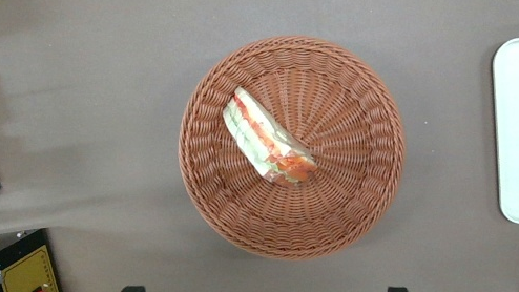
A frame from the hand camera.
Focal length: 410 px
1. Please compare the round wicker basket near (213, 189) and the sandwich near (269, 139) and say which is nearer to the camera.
the sandwich
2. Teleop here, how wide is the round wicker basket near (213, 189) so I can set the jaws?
29.3 cm
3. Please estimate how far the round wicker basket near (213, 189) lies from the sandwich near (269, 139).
13.1 cm
